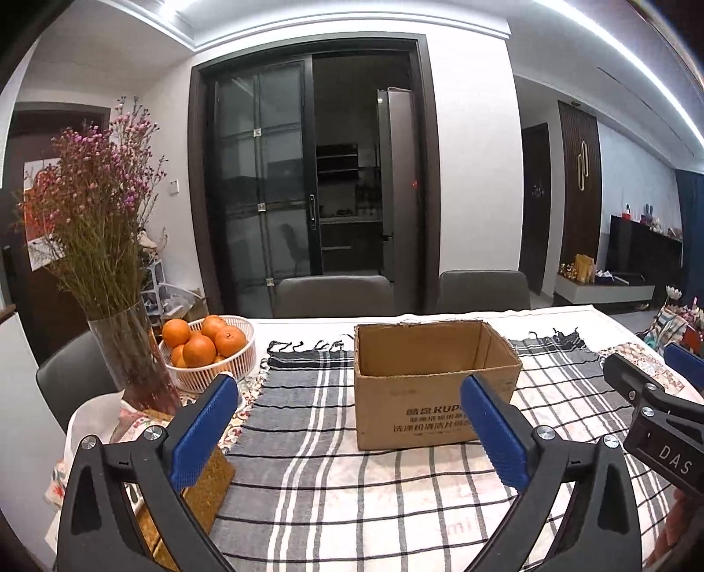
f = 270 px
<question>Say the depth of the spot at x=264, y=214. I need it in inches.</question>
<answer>63.6</answer>
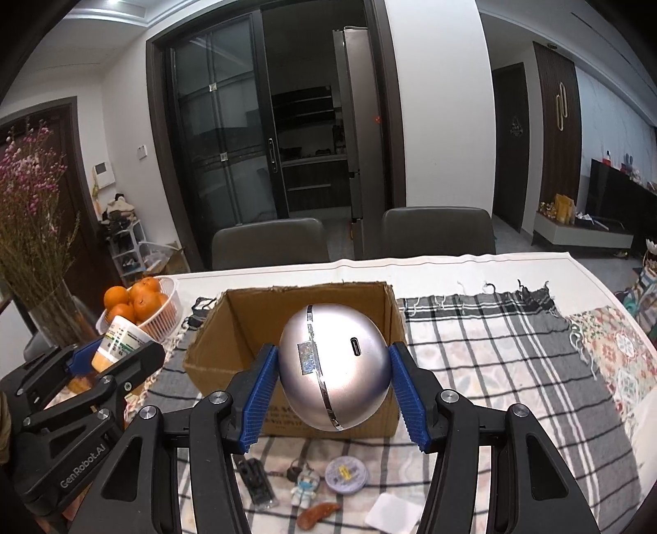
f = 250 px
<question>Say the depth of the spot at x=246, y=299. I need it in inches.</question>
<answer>13.6</answer>
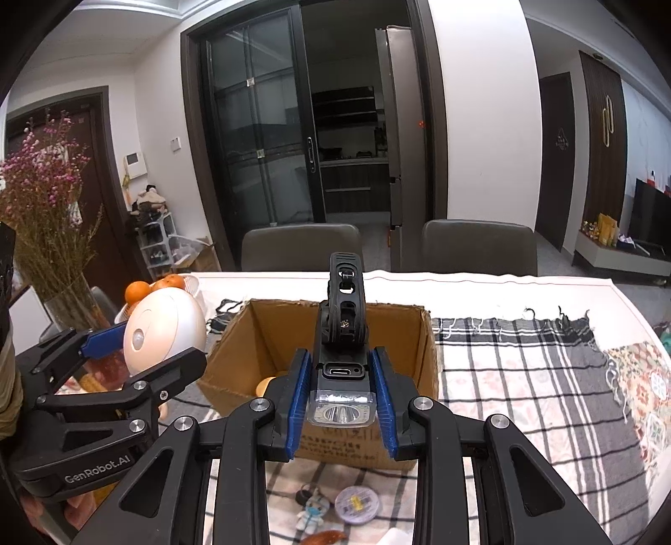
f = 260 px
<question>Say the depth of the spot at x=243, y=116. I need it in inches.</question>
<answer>50.5</answer>
